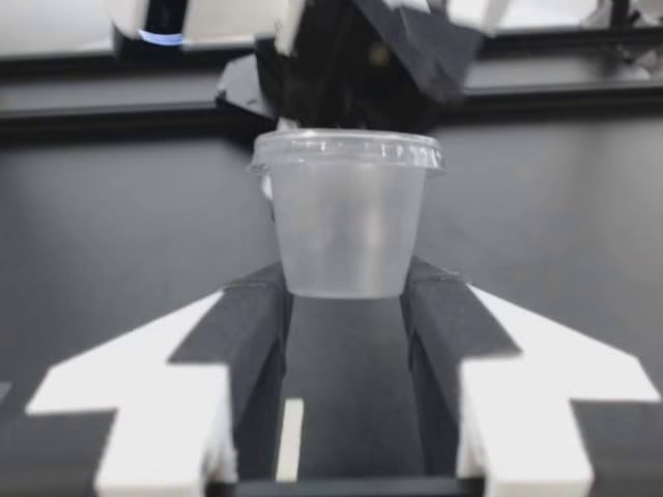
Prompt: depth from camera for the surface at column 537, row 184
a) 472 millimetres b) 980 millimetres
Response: a

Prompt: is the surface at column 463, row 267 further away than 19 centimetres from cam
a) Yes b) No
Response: a

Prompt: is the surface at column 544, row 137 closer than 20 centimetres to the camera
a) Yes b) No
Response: b

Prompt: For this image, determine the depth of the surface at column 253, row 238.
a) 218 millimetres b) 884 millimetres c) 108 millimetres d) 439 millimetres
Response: d

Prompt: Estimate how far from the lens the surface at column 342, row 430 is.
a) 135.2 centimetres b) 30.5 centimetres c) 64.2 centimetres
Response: b

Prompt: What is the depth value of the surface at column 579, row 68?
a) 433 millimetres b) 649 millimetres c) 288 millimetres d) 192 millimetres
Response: b

